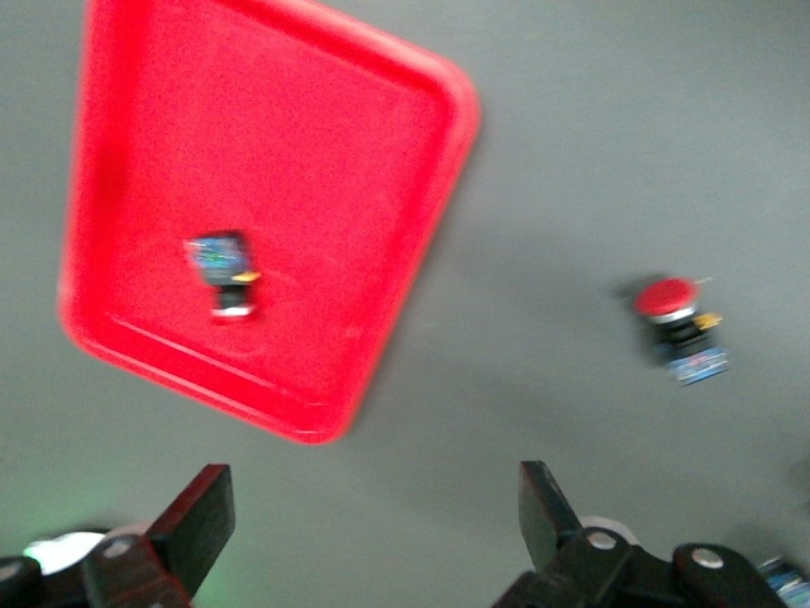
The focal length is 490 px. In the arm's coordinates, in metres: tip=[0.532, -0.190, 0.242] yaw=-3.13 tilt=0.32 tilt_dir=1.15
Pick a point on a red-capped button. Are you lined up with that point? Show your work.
Red-capped button: at (667, 297)
Going straight down, the gripper lands at: (436, 273)
Gap right in the image ~ 0.170 m
Gap up in the image ~ -0.009 m
Image right, in the arm's axes = (cos(yaw), sin(yaw)) = (cos(-3.13), sin(-3.13)) = (-1.000, -0.012)
Image up, in the arm's axes = (-sin(yaw), cos(yaw)) = (0.012, -1.000)
Move = gap right * image right + gap up * image up = 0.170 * (-1.000, -0.012) + (-0.009) * (0.012, -1.000) = (-0.170, 0.007) m
Goal = tip + move = (0.532, -0.190) + (-0.170, 0.007) = (0.362, -0.183) m
Distance to move = sqrt((-0.170)**2 + 0.007**2) = 0.170 m
Lined up (within 0.02 m)? 0.170 >= 0.02, so no
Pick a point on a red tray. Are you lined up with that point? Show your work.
Red tray: at (276, 120)
Going straight down, the gripper lands at: (436, 273)
Gap right in the image ~ -0.118 m
Gap up in the image ~ 0.117 m
Image right, in the arm's axes = (cos(yaw), sin(yaw)) = (cos(-3.13), sin(-3.13)) = (-1.000, -0.012)
Image up, in the arm's axes = (-sin(yaw), cos(yaw)) = (0.012, -1.000)
Move = gap right * image right + gap up * image up = -0.118 * (-1.000, -0.012) + 0.117 * (0.012, -1.000) = (0.119, -0.116) m
Goal = tip + move = (0.532, -0.190) + (0.119, -0.116) = (0.651, -0.306) m
Distance to move = sqrt(0.119**2 + (-0.116)**2) = 0.166 m
Lined up (within 0.02 m)? 0.166 >= 0.02, so no
